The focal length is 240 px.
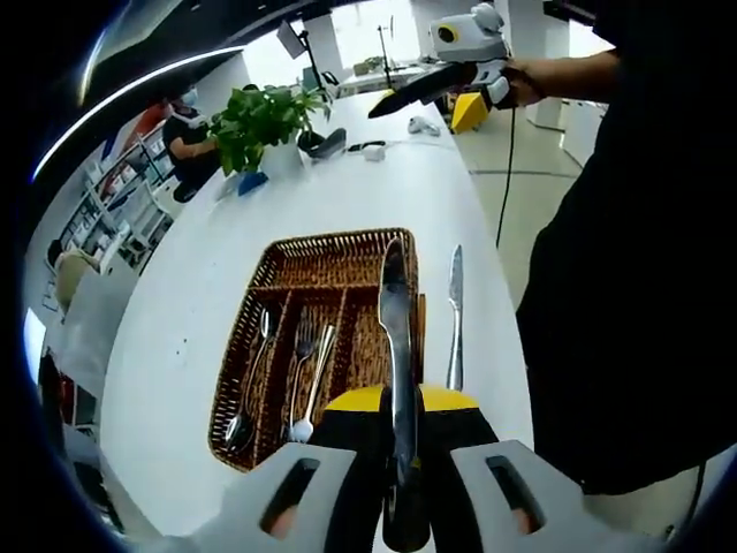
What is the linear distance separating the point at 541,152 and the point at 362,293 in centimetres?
269.0

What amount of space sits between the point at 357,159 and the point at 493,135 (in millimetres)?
2468

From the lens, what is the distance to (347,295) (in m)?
0.305

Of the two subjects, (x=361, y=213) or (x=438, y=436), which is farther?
(x=361, y=213)

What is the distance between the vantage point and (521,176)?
1696 millimetres

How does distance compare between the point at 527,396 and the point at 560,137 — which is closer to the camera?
the point at 527,396

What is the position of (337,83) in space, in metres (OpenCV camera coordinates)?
(-0.714, -2.720, 2.416)

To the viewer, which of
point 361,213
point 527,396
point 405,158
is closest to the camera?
point 527,396

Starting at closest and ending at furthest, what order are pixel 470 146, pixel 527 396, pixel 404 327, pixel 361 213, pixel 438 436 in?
pixel 438 436, pixel 404 327, pixel 527 396, pixel 361 213, pixel 470 146

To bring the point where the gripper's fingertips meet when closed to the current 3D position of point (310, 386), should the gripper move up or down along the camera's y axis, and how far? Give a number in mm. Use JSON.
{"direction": "down", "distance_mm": 80}

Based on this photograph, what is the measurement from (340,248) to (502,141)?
2655mm

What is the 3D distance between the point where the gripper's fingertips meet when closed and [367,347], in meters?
0.181

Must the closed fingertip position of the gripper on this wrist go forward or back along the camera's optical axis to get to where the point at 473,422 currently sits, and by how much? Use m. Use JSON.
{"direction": "back", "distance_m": 0.053}

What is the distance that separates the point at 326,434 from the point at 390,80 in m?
3.358

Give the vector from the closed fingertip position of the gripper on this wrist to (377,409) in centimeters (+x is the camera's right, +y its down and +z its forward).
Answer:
(-0.3, -0.1, -3.7)

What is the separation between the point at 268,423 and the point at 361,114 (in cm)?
123.9

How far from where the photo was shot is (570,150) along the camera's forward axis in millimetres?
1821

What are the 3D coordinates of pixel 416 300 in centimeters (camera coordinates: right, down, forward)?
(3.4, 2.1, 31.9)

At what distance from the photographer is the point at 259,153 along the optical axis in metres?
0.552

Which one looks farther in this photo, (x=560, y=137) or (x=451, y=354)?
(x=560, y=137)

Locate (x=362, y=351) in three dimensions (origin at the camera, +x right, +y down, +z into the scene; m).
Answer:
(-0.036, 0.086, 0.298)

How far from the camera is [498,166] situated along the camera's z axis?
181.6 cm

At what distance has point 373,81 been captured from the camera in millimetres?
2352

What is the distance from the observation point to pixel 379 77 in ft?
7.529

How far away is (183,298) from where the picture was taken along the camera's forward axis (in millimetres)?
431

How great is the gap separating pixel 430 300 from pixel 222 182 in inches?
40.76

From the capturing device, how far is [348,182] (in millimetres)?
557
